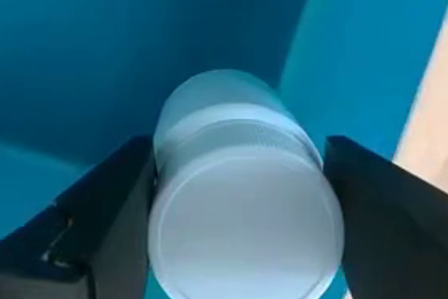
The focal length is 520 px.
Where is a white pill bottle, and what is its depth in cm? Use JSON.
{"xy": [243, 216], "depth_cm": 9.0}
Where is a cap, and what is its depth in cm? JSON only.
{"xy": [236, 131], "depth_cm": 9.5}
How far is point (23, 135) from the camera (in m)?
0.172
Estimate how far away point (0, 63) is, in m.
0.168
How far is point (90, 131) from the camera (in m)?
0.174
